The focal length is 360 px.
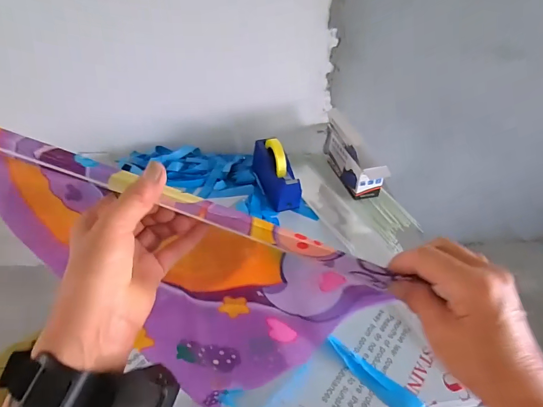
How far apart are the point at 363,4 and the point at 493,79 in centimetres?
51.8

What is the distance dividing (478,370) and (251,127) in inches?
37.85

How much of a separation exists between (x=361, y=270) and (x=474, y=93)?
126.1 centimetres

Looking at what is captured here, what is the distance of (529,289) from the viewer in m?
1.407

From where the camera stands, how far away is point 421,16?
4.106ft

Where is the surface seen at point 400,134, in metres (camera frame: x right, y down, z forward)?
(0.533, -0.285, 1.493)

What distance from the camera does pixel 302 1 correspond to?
0.940 meters

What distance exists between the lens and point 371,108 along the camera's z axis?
1497 millimetres

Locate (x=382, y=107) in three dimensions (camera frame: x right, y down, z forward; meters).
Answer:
(0.454, -0.391, 1.481)

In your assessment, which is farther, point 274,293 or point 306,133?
point 306,133

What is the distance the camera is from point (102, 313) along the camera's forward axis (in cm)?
23.5

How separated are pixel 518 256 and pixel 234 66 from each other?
131.9cm

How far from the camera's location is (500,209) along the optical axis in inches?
56.61

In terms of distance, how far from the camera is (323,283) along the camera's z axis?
38.9cm

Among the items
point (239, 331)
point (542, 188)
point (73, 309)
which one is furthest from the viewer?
point (542, 188)

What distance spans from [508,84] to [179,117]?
3.584ft

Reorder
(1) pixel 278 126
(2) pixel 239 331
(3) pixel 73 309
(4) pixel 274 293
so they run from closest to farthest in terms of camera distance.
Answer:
(3) pixel 73 309 → (4) pixel 274 293 → (2) pixel 239 331 → (1) pixel 278 126

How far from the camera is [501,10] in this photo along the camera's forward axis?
44.42 inches

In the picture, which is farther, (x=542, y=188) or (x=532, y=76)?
(x=542, y=188)

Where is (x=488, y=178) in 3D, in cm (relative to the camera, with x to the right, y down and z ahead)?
(84.6, -9.6, 141.5)

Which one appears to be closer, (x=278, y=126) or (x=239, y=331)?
(x=239, y=331)

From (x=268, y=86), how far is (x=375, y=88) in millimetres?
572

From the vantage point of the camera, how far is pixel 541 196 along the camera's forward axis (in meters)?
1.373
